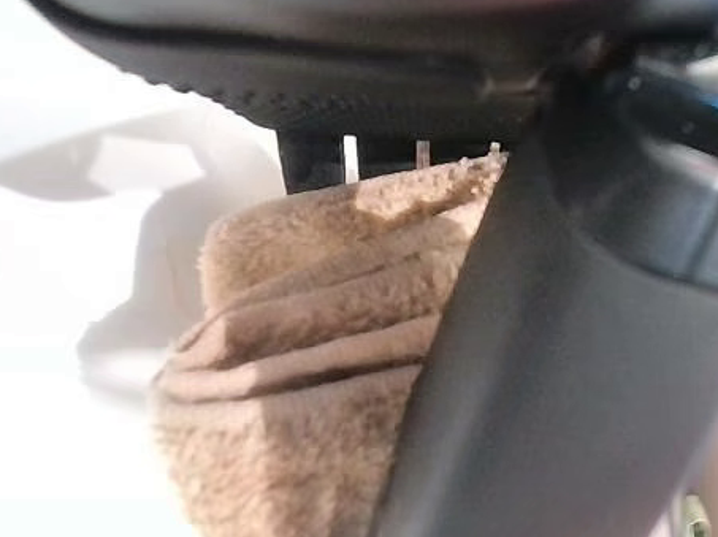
From the viewpoint of this photo, the spot at pixel (324,56) is 6 cm away.
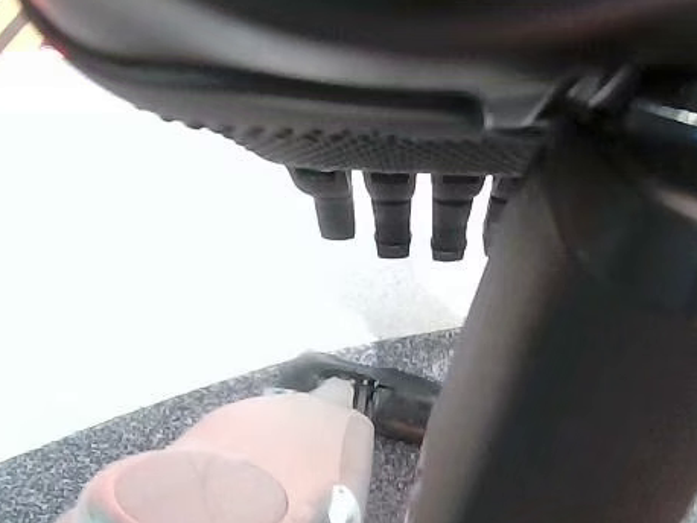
From the viewpoint of this photo, the spot at pixel (165,358) is 51 cm away.
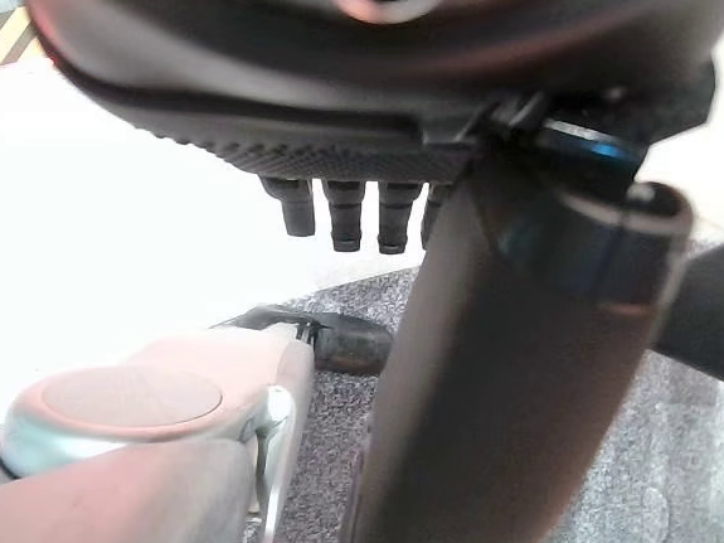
From the viewpoint of this photo, the spot at pixel (417,284) is 7 cm away.
